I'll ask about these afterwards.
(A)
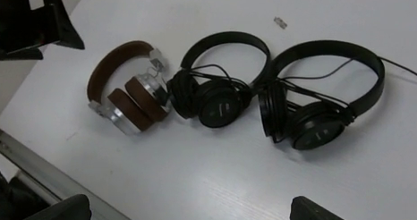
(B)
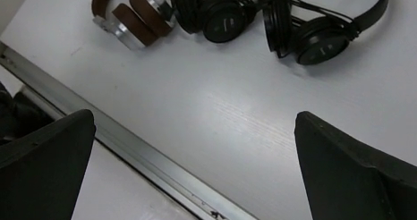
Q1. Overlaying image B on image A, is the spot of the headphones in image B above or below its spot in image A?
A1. above

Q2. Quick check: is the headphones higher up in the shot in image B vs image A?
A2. yes

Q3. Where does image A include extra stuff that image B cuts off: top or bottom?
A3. top

